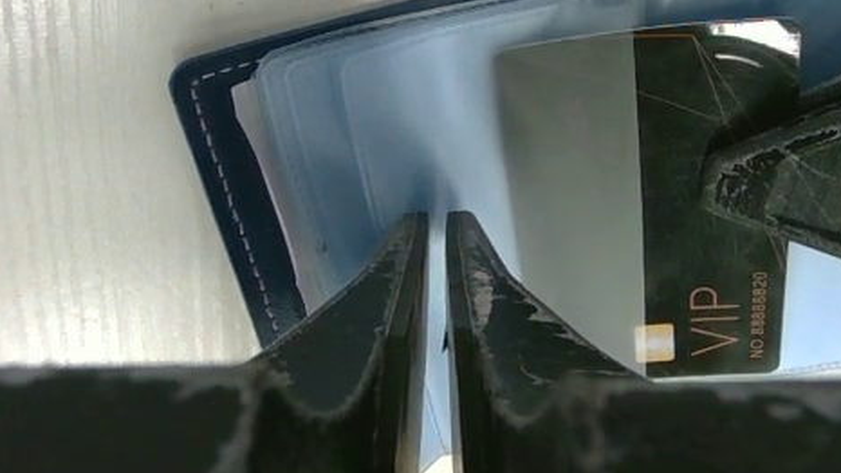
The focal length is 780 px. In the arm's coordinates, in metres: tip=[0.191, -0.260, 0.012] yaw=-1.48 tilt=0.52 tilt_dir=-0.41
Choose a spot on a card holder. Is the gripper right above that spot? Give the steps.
Card holder: at (361, 112)
Spot straight below the gripper: (424, 211)
Gap right in the picture ≈ -0.012 m
Gap up in the picture ≈ 0.026 m
Picture right, in the arm's axes = (cos(yaw), sin(yaw)) = (cos(-1.48), sin(-1.48)) = (0.091, -0.996)
Picture up, in the arm's axes = (-sin(yaw), cos(yaw)) = (0.996, 0.091)
Move = gap right × picture right + gap up × picture up = -0.012 × (0.091, -0.996) + 0.026 × (0.996, 0.091) = (0.025, 0.014) m
Target = tip + move = (0.191, -0.260) + (0.025, 0.014) = (0.216, -0.246) m
Length of the move = √(0.025² + 0.014²) = 0.029 m
Lined up (within 0.02 m)? 0.029 ≥ 0.02, so no
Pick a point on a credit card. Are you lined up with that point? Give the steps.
Credit card: at (702, 174)
Spot straight below the gripper: (424, 211)
Gap right in the picture ≈ 0.049 m
Gap up in the picture ≈ 0.012 m
Picture right, in the arm's axes = (cos(yaw), sin(yaw)) = (cos(-1.48), sin(-1.48)) = (0.091, -0.996)
Picture up, in the arm's axes = (-sin(yaw), cos(yaw)) = (0.996, 0.091)
Move = gap right × picture right + gap up × picture up = 0.049 × (0.091, -0.996) + 0.012 × (0.996, 0.091) = (0.016, -0.048) m
Target = tip + move = (0.191, -0.260) + (0.016, -0.048) = (0.207, -0.308) m
Length of the move = √(0.016² + (-0.048)²) = 0.051 m
Lined up (within 0.02 m)? 0.051 ≥ 0.02, so no
